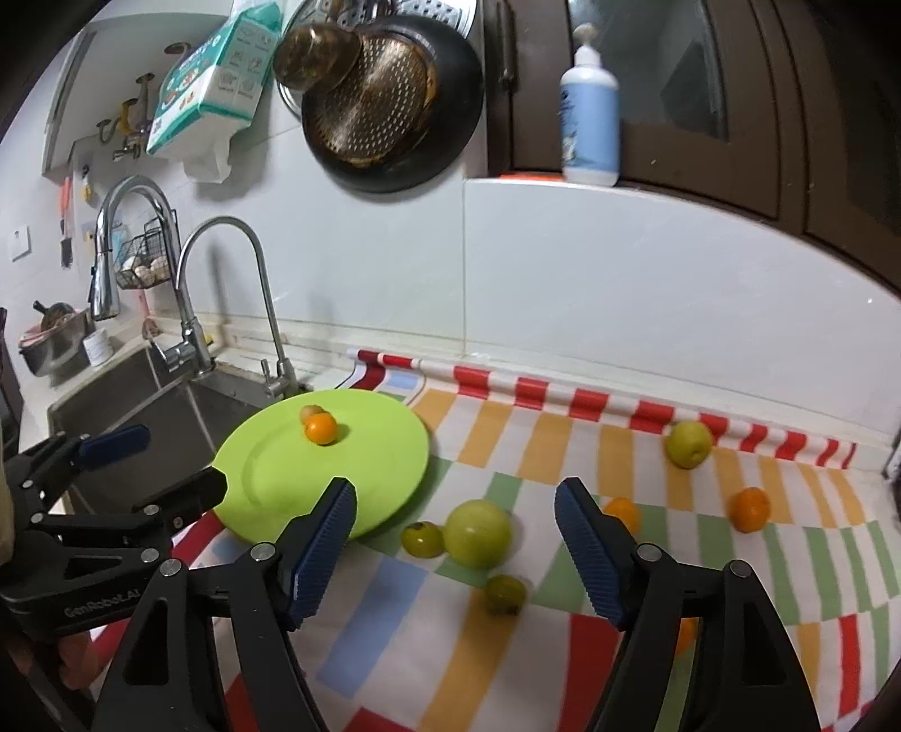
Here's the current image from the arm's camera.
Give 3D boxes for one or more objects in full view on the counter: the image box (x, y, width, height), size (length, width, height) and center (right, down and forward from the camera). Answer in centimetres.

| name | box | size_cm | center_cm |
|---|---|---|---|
| green round fruit | [484, 574, 43, 41] | [2.5, 2.3, 2.3] | [3.5, 14.7, 18.2] |
| green round fruit | [444, 499, 68, 70] | [4.3, 3.4, 4.1] | [1.8, 12.0, 21.4] |
| green round fruit | [401, 521, 44, 37] | [2.8, 1.8, 2.6] | [-2.0, 12.5, 22.2] |

